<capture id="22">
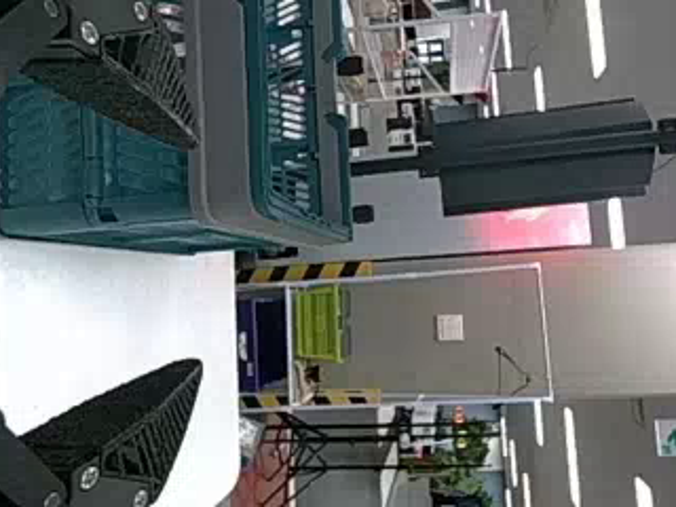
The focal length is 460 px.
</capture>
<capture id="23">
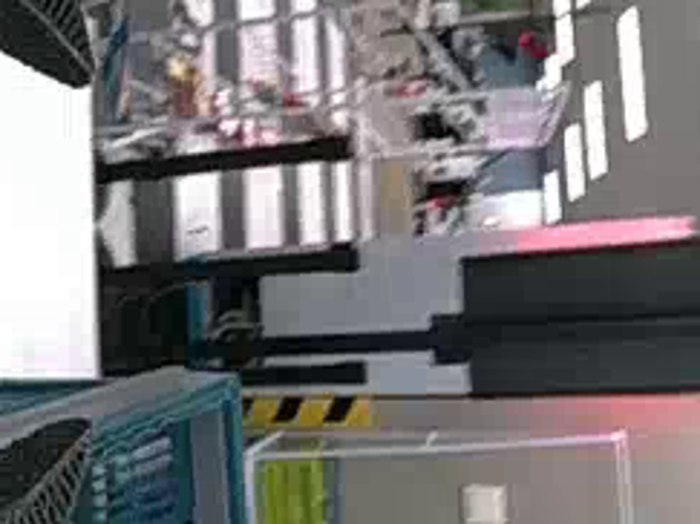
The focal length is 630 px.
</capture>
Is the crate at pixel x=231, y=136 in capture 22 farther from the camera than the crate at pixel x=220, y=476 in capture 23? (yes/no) No
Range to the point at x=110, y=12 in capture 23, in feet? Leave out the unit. 7.1
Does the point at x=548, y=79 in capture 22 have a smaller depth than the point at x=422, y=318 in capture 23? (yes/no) No
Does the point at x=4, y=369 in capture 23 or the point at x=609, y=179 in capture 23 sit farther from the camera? point at x=609, y=179 in capture 23
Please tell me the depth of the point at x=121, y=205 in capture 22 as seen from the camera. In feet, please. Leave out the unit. 1.2
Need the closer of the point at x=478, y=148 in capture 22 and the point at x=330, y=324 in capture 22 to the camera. point at x=478, y=148 in capture 22
